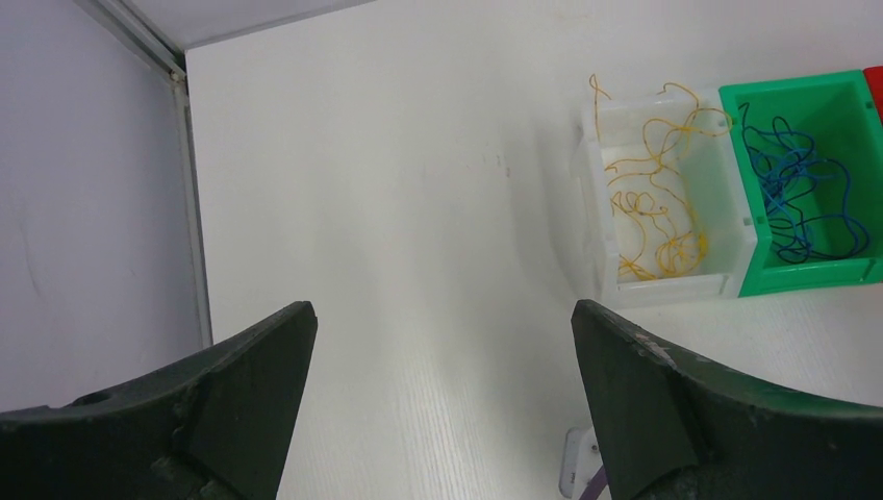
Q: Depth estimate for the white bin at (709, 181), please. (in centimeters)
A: It's 40.0 cm away.
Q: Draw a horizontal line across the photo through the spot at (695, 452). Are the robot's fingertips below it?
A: No.
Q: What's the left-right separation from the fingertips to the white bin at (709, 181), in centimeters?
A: 23.7 cm right or so.
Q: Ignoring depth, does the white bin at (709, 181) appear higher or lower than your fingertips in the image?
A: The white bin at (709, 181) is higher in the image.
